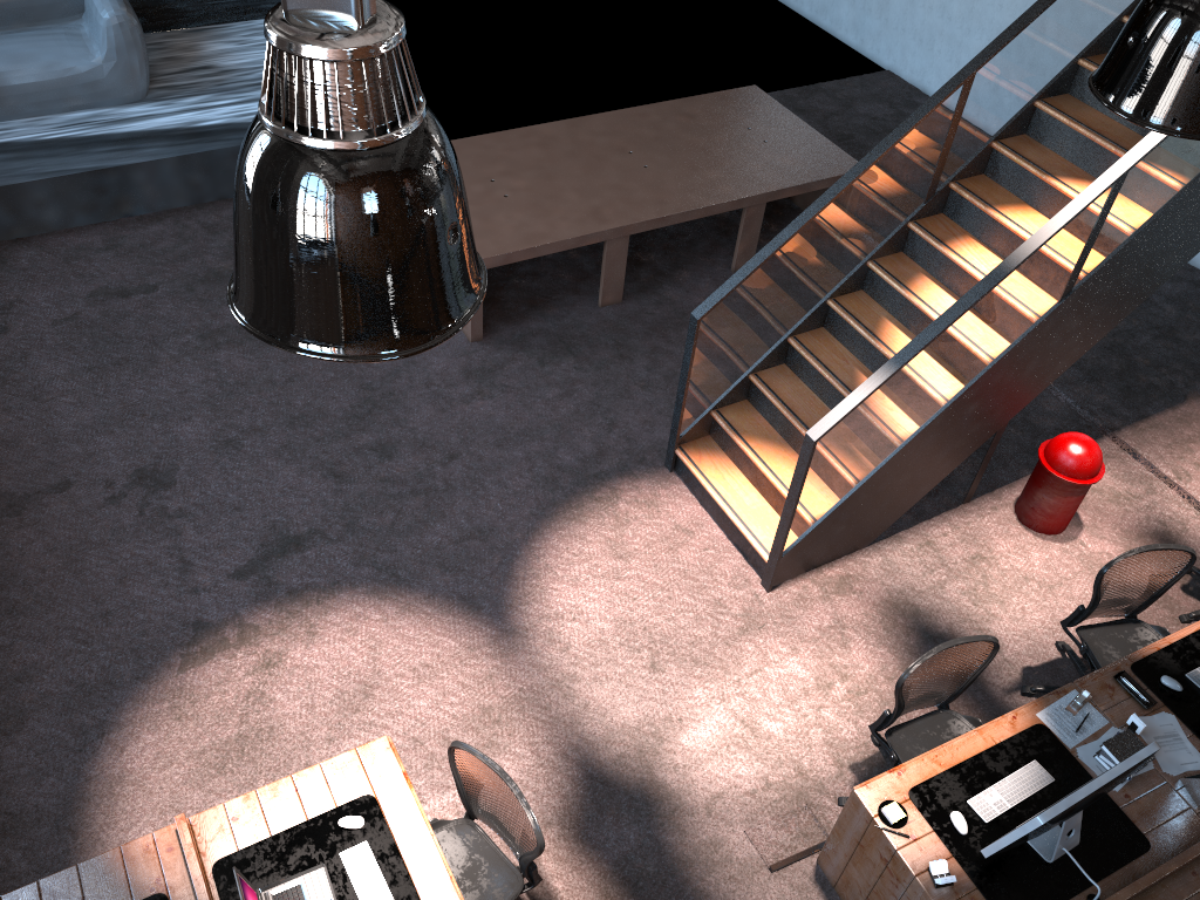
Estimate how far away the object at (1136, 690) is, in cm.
512.0
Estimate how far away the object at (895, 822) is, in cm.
453.7
